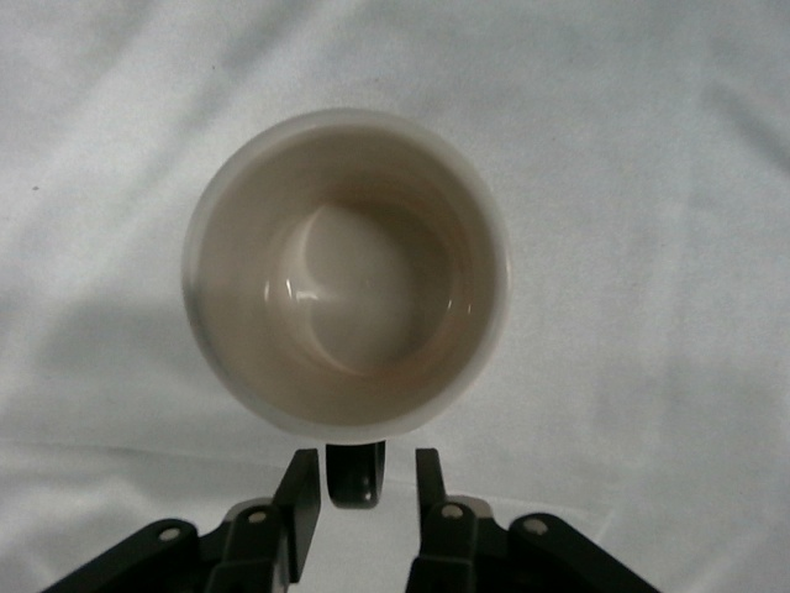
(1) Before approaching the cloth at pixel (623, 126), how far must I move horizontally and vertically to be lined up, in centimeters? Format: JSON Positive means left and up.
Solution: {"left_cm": -11.5, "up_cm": 13.1}
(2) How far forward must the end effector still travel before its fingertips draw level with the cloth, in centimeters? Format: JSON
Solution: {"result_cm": 6.8}
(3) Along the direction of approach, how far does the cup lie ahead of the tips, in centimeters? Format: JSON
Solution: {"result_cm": 6.5}
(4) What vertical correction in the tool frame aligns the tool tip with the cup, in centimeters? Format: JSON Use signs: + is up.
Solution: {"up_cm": 6.6}
